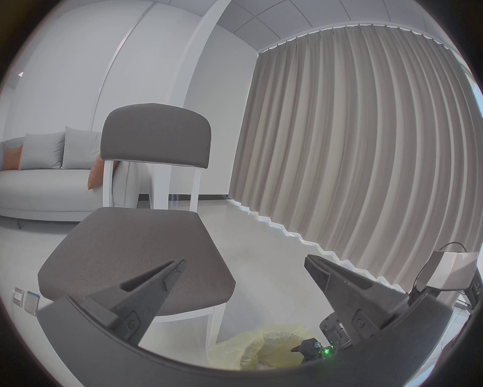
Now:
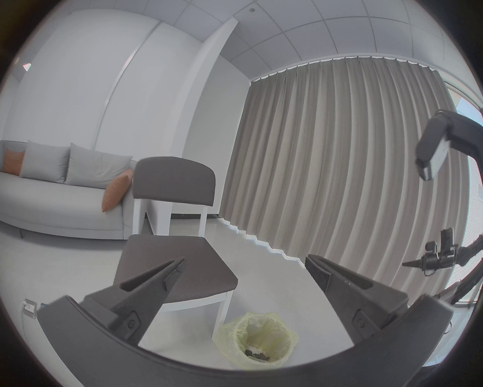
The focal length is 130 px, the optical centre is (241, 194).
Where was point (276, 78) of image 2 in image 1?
[286, 47]
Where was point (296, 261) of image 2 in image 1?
[315, 247]
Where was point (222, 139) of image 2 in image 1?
[229, 113]
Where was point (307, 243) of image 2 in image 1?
[328, 227]
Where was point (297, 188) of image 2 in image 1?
[317, 162]
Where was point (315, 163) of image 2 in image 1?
[338, 132]
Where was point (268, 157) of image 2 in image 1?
[282, 129]
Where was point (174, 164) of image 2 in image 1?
[155, 112]
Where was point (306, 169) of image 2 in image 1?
[327, 139]
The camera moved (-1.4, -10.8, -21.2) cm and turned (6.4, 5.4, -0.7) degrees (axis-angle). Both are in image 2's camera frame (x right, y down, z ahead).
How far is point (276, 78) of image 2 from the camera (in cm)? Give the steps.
Same point in image 1: (286, 47)
Lens distortion: too large to triangulate
Estimated depth ≈ 182.8 cm
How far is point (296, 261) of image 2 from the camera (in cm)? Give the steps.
Same point in image 1: (315, 247)
Lens distortion: too large to triangulate
Estimated depth ≈ 138.9 cm
